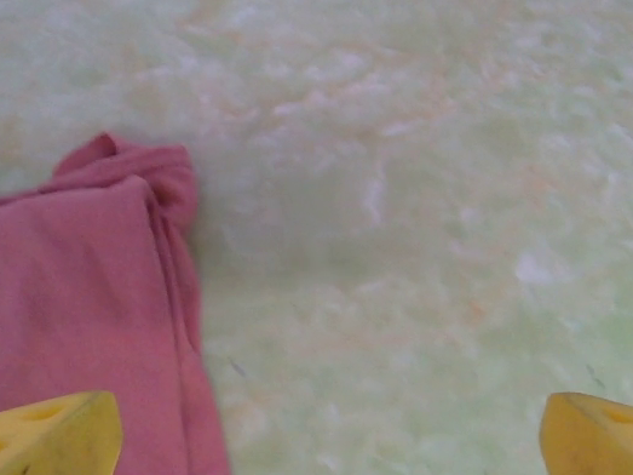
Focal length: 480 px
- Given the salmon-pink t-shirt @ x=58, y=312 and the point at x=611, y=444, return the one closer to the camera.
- The point at x=611, y=444
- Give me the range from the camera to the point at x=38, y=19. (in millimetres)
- About 325 mm
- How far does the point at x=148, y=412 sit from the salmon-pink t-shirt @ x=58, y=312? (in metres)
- About 0.066 m
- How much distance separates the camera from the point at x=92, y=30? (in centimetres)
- About 32.3 cm
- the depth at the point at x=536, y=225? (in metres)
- About 0.279 m
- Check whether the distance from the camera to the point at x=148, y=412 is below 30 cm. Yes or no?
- Yes
